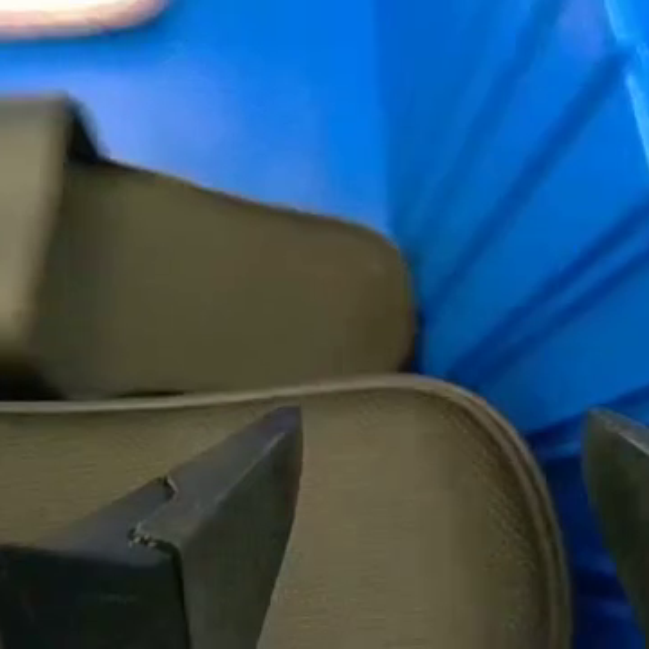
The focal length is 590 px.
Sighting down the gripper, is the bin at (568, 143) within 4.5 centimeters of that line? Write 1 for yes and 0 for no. 0
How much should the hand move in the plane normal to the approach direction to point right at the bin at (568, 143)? right 3.2 centimeters; up 5.0 centimeters
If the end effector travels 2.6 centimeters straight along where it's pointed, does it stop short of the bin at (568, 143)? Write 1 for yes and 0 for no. 1
